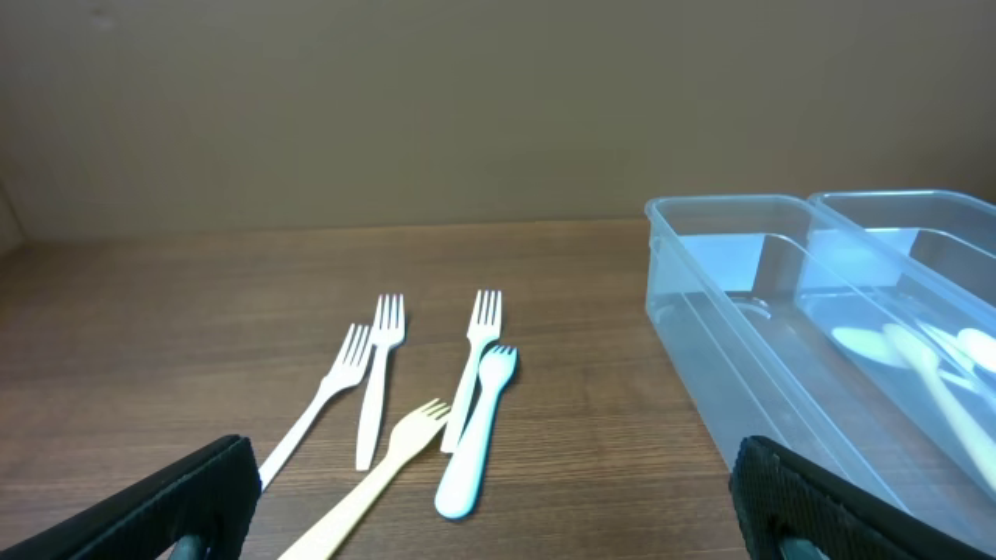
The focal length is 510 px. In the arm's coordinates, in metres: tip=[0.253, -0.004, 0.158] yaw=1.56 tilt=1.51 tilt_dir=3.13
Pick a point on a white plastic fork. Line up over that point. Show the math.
White plastic fork: at (344, 378)
Where the gripper would land: below the image
Gap right in the image ≈ -0.117 m
Gap up in the image ≈ 0.224 m
Image right, in the arm's axes = (cos(yaw), sin(yaw)) = (cos(1.56), sin(1.56)) = (0.011, 1.000)
Image up, in the arm's axes = (-sin(yaw), cos(yaw)) = (-1.000, 0.011)
Move = gap right · image right + gap up · image up = -0.117 · (0.011, 1.000) + 0.224 · (-1.000, 0.011) = (-0.225, -0.115) m
Target = tip + move = (0.253, -0.004) + (-0.225, -0.115) = (0.028, -0.119) m
Length of the move = √((-0.225)² + (-0.115)²) = 0.253 m
Already lined up (within 0.02 m)? 0.253 ≥ 0.02, so no
